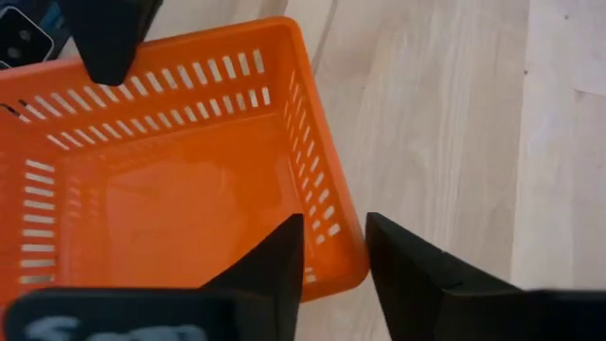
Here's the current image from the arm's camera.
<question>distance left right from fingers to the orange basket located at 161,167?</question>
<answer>Approximately 9.3 centimetres to the left.</answer>
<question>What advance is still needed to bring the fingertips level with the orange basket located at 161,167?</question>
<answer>Close to 7.1 centimetres.</answer>
